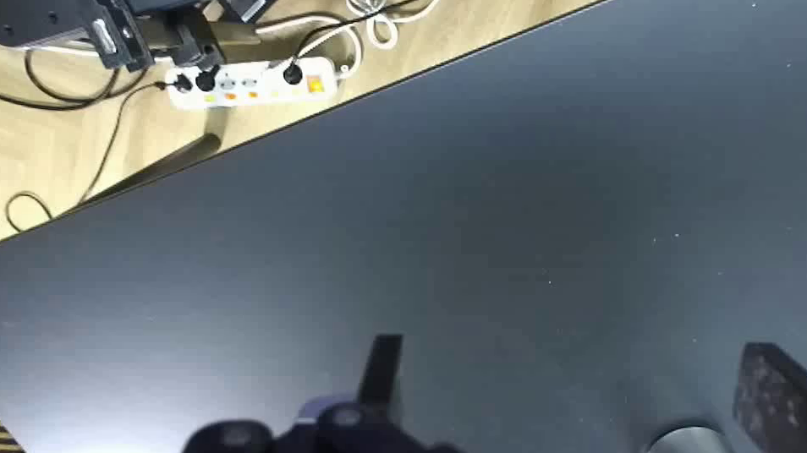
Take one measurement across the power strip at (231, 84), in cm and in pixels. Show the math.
Actual span ~ 31.0 cm
Edge pixels: (166, 90), (335, 77)
Span in the image = sqrt((335 - 166)**2 + (90 - 77)**2) = 169 px
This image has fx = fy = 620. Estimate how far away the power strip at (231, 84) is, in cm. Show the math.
Distance from the camera = focal length * actual span / span in the image = 620 * 31.0 / 169 = 113.7 cm
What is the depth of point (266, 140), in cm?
52.4
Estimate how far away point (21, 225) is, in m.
1.283
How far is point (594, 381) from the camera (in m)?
0.627
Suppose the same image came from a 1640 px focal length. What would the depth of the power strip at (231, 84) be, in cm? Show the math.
Distance from the camera = focal length * actual span / span in the image = 1640 * 31.0 / 169 = 300.8 cm
